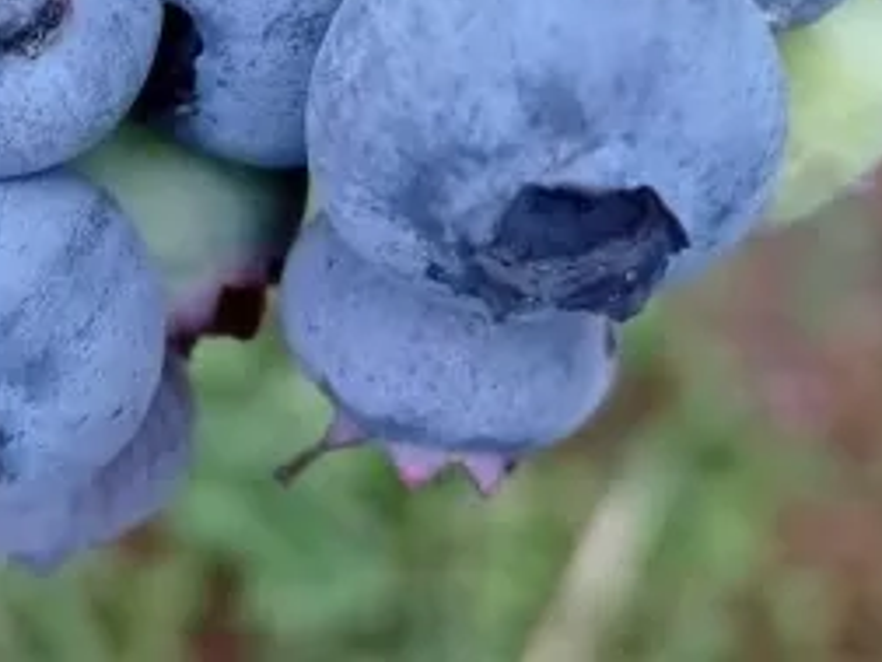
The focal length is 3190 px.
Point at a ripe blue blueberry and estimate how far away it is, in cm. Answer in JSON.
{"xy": [547, 106], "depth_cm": 10.8}
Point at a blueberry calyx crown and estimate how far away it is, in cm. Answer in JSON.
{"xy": [568, 253], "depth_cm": 11.0}
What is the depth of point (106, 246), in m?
0.121
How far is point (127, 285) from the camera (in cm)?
12.1
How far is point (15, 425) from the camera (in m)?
0.120
